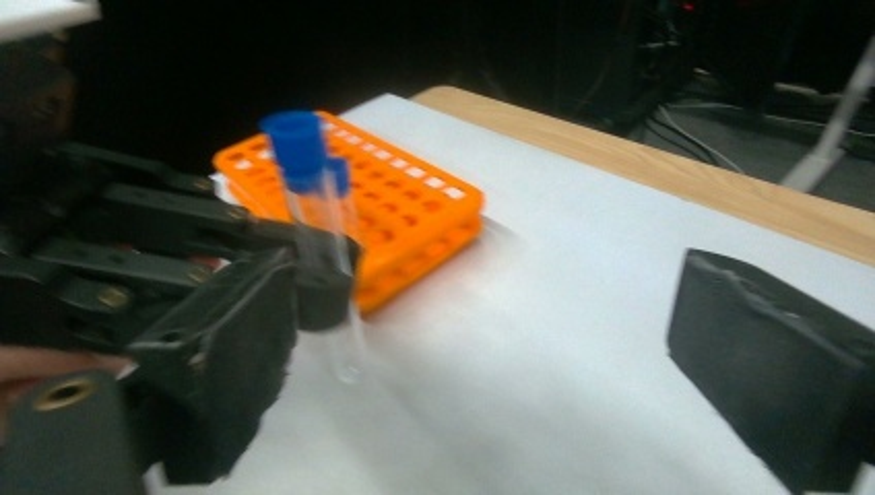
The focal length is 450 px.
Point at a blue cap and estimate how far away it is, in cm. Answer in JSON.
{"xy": [294, 128], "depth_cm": 12.4}
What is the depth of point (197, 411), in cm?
6.3
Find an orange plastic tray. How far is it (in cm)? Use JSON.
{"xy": [417, 203], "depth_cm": 32.8}
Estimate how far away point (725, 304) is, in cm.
7.2
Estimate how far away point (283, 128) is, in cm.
12.4
